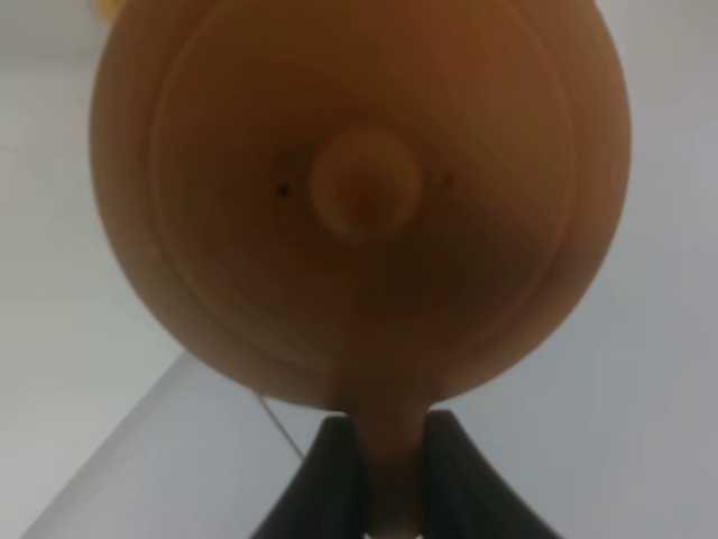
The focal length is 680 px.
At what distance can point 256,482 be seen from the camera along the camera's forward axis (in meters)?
0.47

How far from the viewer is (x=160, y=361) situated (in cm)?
44.1

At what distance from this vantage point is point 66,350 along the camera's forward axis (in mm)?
337

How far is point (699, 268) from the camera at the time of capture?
0.37 metres

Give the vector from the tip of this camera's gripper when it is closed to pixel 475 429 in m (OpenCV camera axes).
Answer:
(0.075, 0.080, 0.351)

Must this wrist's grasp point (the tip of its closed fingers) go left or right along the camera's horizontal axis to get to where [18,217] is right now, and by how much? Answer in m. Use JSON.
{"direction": "left", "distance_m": 0.118}

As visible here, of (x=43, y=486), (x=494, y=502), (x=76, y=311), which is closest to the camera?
(x=494, y=502)

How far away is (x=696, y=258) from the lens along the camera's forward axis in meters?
0.37

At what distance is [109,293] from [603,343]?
28.3 centimetres

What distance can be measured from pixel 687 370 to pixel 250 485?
0.952ft

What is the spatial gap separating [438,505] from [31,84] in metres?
0.17

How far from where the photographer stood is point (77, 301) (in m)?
0.30

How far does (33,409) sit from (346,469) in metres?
0.33

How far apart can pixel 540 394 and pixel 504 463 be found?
0.06 metres

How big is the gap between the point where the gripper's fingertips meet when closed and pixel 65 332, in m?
0.25

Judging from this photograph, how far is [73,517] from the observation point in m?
0.53

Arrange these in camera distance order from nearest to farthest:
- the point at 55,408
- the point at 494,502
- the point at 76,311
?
the point at 494,502 → the point at 76,311 → the point at 55,408

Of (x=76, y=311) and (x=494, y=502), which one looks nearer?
(x=494, y=502)

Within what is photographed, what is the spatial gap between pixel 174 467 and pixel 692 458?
13.61 inches

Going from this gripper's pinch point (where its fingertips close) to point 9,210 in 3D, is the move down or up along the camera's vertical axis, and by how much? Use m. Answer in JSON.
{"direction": "up", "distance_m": 0.050}

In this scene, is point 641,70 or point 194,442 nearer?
point 641,70

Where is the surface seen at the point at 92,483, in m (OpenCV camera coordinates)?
(-0.204, 0.162, 0.523)

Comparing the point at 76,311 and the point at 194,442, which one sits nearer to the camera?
the point at 76,311

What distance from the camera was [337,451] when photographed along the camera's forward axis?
0.10m

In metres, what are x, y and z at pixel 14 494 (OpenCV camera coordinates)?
(-0.234, 0.151, 0.464)

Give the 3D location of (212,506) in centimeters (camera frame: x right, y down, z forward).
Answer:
(-10.5, 16.6, 48.4)

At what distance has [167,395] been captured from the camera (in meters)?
0.49
